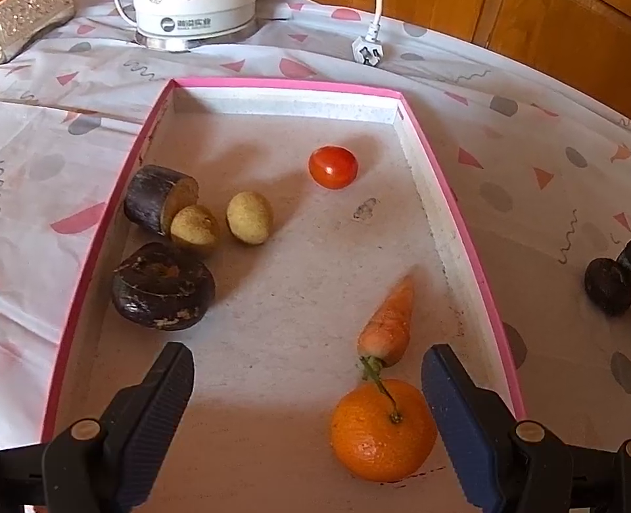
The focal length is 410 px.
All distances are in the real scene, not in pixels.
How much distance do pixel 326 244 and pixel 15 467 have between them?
0.624 feet

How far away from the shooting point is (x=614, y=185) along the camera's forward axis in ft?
1.146

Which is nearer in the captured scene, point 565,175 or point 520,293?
point 520,293

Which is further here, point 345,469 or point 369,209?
point 369,209

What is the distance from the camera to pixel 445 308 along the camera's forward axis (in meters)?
0.210

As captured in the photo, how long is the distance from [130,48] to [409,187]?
1.158 feet

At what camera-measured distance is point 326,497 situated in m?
0.142

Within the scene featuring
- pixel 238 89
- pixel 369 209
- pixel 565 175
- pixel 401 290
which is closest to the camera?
pixel 401 290

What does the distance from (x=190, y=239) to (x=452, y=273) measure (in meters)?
0.141

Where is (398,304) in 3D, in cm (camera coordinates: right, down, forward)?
(3.9, 2.3, 18.8)

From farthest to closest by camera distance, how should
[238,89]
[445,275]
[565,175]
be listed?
[565,175] → [238,89] → [445,275]

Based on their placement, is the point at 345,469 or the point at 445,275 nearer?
the point at 345,469

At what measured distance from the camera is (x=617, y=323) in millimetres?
229

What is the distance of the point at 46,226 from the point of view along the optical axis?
21.3 cm

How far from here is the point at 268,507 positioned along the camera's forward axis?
0.137 metres

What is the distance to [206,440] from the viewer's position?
0.151 meters

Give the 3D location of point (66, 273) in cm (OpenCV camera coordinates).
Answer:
(-13.7, 1.1, 19.3)

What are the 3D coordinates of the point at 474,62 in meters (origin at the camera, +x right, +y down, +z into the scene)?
(0.204, -0.243, 0.441)

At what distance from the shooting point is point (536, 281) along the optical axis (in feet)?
0.789

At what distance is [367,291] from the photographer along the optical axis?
211 mm

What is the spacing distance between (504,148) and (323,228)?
220mm

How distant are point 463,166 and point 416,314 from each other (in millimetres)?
158

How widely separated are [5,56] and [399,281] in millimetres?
554
